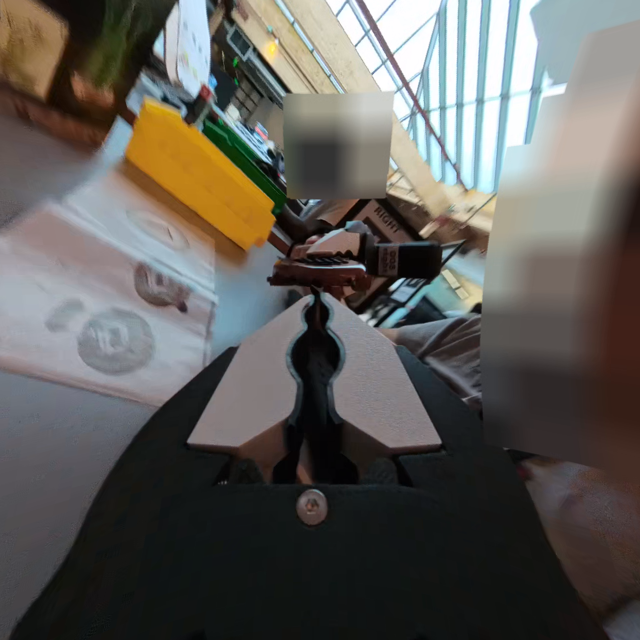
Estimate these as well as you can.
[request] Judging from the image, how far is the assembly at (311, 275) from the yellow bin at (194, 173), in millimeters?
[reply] about 460 mm
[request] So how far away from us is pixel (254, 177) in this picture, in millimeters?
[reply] about 816 mm
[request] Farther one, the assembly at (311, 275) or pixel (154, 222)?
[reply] pixel (154, 222)
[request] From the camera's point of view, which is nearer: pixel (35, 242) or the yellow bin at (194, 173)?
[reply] pixel (35, 242)
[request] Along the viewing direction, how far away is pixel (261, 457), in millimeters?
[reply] about 68 mm
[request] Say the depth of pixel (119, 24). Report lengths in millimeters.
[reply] about 344 mm
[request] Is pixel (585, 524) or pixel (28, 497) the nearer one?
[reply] pixel (28, 497)
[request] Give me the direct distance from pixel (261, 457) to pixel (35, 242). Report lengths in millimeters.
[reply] about 286 mm
